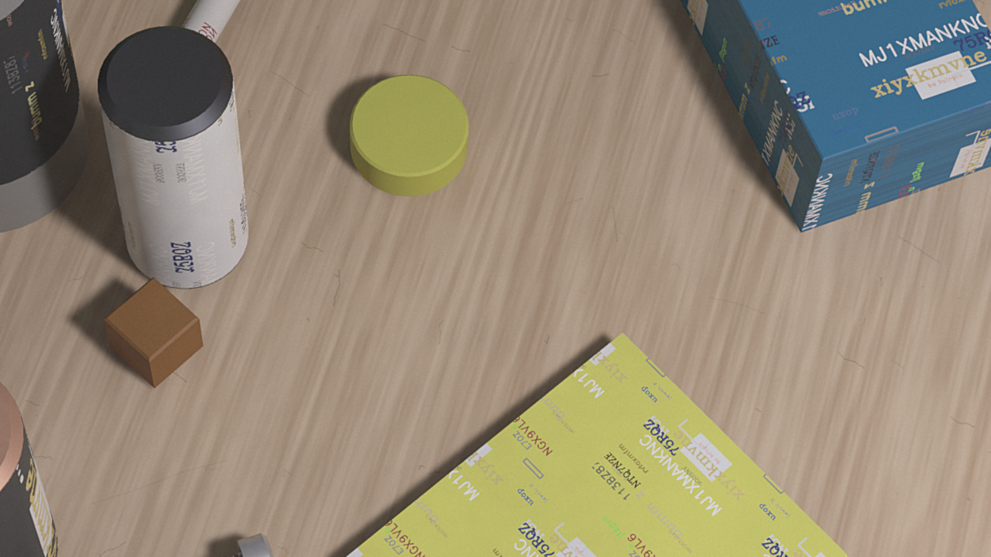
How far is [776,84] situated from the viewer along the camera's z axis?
43.36 inches

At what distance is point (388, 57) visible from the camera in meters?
1.169

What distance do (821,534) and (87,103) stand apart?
1.243ft

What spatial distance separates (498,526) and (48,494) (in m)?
0.187

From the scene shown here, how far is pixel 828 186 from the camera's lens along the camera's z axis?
110.3cm

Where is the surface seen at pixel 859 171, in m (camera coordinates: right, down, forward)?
(0.156, -0.046, 1.102)

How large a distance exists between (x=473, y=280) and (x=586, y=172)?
0.075 metres

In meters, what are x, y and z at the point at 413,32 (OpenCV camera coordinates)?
(-0.038, -0.113, 1.176)

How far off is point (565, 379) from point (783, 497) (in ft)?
0.340

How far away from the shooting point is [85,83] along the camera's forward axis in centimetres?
115.6

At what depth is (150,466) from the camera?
1072mm

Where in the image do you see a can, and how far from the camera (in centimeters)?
(175, 155), 100.5 centimeters

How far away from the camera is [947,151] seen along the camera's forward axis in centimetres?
111.9

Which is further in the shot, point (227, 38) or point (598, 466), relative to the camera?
point (227, 38)

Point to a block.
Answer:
(153,332)

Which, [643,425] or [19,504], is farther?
[643,425]

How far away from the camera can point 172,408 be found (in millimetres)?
1084

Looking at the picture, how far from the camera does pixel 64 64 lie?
106.3 centimetres
